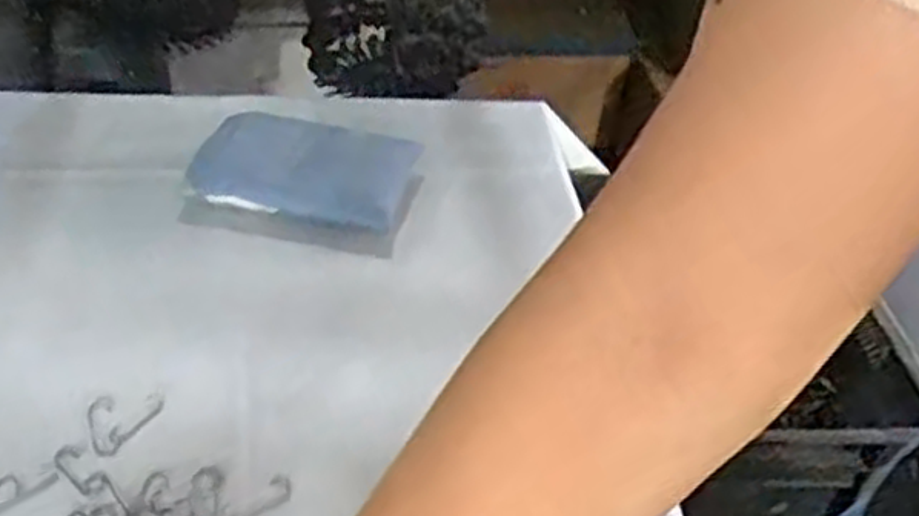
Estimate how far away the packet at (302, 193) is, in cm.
78.5
